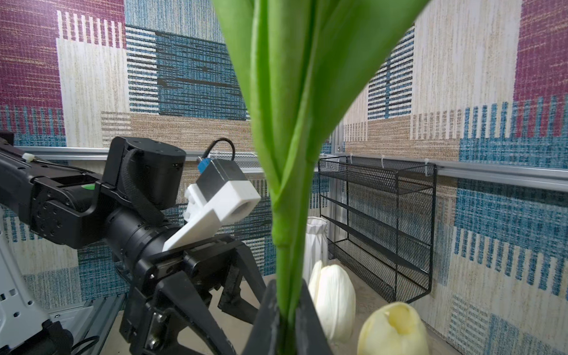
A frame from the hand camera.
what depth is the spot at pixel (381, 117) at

25.8 in.

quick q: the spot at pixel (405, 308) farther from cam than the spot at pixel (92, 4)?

No.

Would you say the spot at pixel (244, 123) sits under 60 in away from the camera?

Yes.

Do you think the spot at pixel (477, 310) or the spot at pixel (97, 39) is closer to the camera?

The spot at pixel (477, 310).

